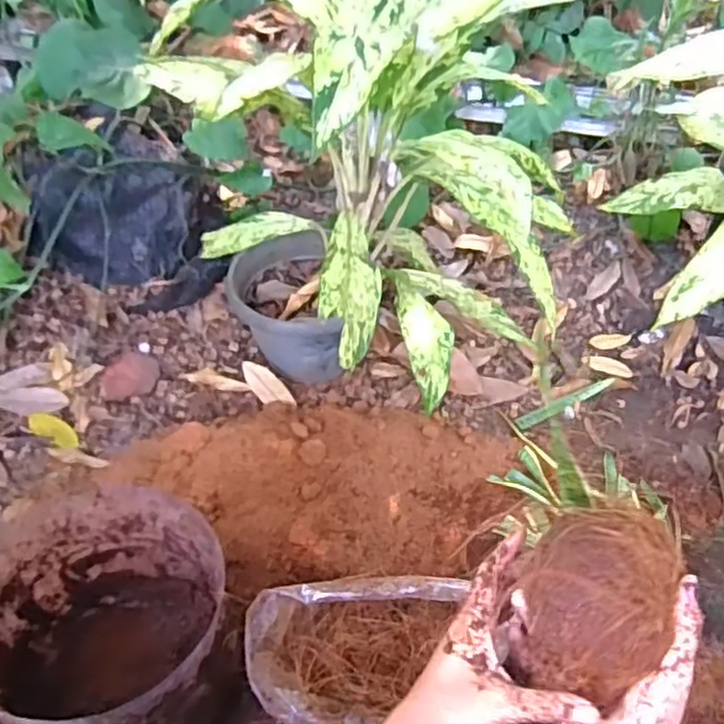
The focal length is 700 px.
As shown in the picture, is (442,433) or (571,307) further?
(571,307)

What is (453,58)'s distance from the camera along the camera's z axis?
0.84 meters

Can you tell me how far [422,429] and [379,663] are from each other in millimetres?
451

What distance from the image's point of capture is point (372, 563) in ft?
2.99

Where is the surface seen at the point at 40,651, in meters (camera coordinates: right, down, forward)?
(-0.365, 0.335, 0.834)

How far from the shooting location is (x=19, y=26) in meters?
1.71

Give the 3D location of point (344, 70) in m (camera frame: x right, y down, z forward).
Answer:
(-0.012, -0.267, 0.671)

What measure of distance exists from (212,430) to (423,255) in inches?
16.98

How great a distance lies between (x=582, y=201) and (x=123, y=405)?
96.2 cm

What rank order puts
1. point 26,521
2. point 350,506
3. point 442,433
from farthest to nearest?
point 442,433
point 350,506
point 26,521

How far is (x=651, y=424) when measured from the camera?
1.13 meters

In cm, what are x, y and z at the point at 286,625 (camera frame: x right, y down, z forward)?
(-7.7, 27.8, 73.5)

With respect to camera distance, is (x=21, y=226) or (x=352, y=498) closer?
(x=352, y=498)

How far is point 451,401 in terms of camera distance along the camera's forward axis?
1179mm

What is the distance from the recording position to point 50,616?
856mm

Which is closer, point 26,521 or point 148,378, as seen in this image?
point 26,521

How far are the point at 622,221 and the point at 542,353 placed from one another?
1.111ft

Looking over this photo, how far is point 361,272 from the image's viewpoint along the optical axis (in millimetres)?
853

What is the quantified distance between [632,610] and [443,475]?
64.8 centimetres

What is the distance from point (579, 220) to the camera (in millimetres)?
1407

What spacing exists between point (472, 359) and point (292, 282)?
1.104ft

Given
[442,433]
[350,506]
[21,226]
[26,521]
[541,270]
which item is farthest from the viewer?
[21,226]

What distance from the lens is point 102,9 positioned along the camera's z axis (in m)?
1.56
